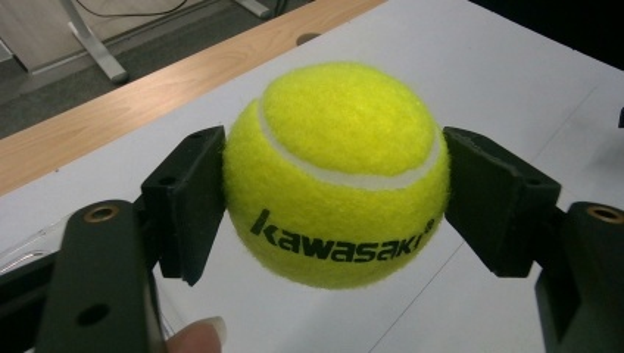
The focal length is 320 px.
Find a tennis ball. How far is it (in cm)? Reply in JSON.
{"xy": [336, 156], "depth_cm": 8.2}
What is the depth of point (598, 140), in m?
0.349
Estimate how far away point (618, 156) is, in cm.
33.8
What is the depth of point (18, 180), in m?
0.319
